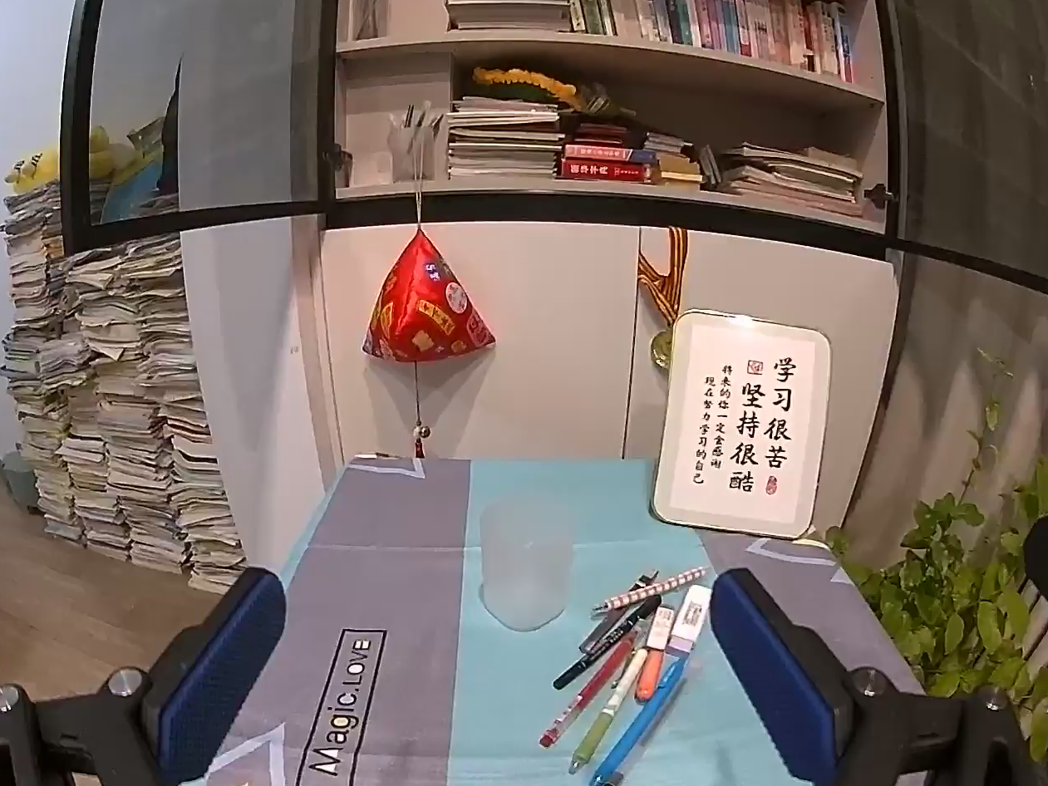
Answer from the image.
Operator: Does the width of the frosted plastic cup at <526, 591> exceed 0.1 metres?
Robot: No
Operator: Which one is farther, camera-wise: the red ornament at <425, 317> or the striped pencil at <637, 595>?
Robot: The red ornament
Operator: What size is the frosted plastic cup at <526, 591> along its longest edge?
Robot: 0.115 metres
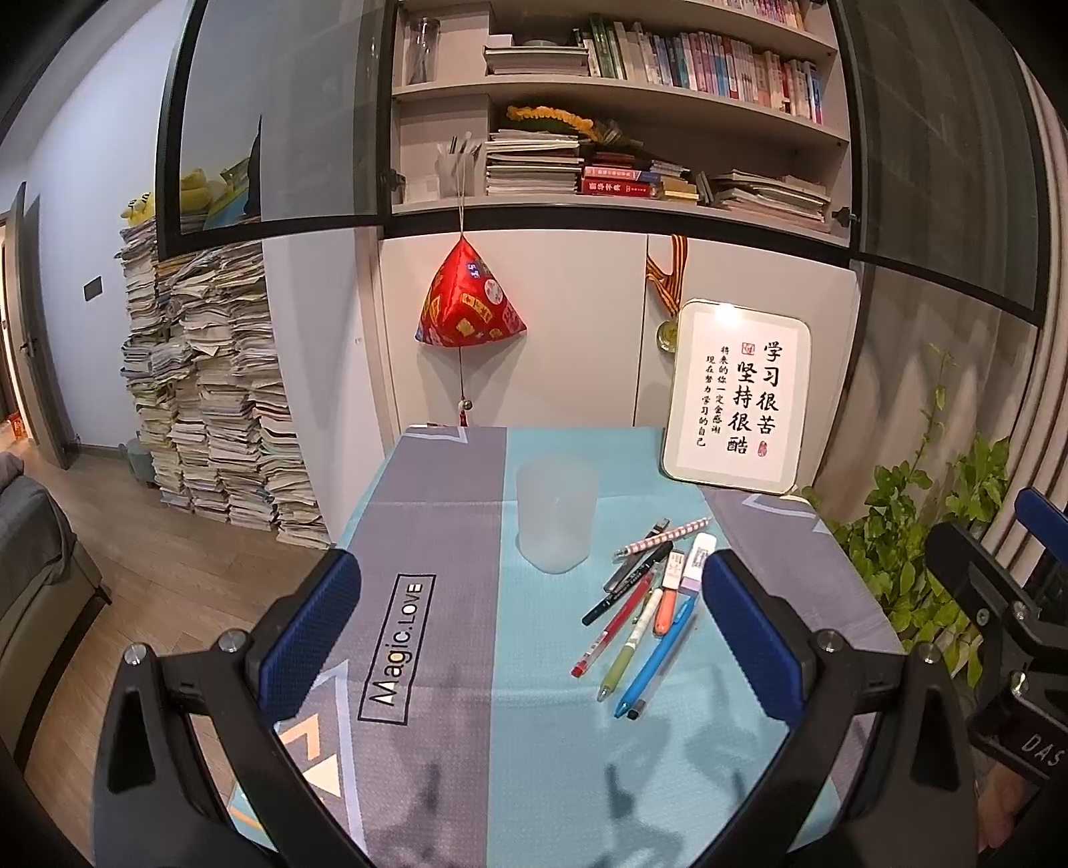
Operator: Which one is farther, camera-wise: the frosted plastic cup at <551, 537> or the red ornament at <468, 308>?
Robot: The red ornament
